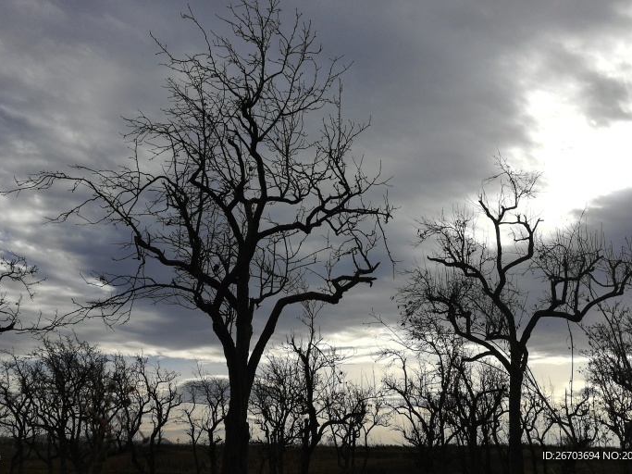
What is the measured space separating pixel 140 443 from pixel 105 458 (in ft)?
2.89

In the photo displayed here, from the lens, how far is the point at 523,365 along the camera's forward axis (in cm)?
510

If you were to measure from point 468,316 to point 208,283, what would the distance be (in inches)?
527

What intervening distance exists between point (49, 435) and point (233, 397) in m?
29.7

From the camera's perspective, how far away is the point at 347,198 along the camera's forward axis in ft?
35.9

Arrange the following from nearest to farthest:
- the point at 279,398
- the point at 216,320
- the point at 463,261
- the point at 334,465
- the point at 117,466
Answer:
the point at 216,320
the point at 463,261
the point at 279,398
the point at 117,466
the point at 334,465

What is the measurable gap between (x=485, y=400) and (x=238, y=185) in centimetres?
2484

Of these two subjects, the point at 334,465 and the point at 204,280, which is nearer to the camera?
the point at 204,280

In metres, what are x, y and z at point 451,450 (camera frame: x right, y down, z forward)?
(10.44, 16.59, 44.72)

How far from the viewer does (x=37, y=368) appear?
109 feet

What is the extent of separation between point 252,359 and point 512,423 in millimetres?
11569

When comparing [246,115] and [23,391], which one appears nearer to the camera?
[246,115]

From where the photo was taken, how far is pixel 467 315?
825 inches

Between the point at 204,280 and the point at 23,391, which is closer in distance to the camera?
the point at 204,280

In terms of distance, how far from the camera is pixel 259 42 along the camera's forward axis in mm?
10350

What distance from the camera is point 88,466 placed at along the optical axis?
308 cm

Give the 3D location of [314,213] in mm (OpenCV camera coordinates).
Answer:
(-48, -460, 10936)

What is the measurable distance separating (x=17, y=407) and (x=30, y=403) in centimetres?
201

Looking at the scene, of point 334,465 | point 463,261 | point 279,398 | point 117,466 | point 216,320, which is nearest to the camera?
point 216,320

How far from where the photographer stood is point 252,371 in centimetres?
1011

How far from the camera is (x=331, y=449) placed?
211 ft

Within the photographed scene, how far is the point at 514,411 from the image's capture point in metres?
18.3

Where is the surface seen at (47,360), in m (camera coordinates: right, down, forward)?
(-16.67, 7.66, 33.99)
